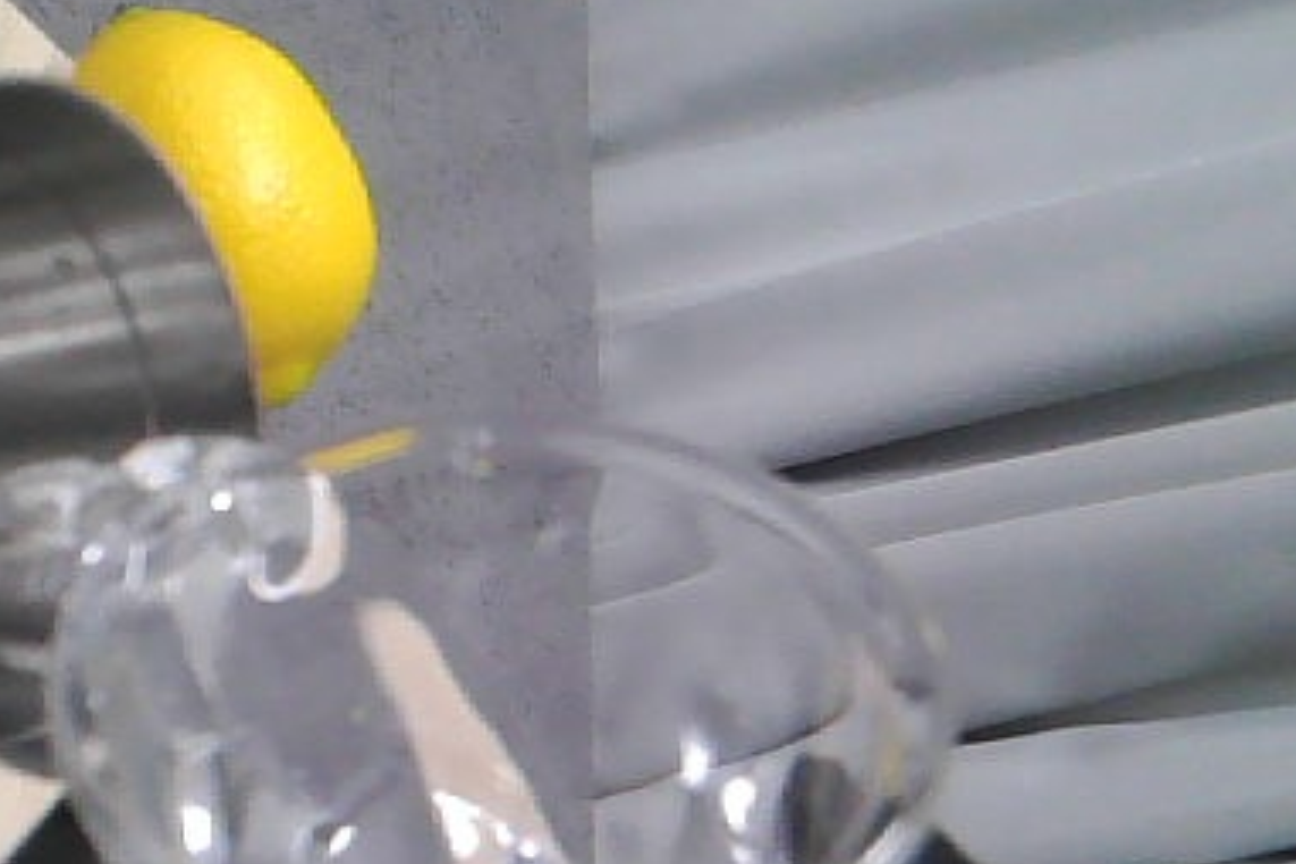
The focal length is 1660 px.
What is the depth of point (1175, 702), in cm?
62.0
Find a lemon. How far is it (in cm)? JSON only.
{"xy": [243, 127], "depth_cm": 33.4}
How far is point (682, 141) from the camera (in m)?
0.809
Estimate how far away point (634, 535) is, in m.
0.104
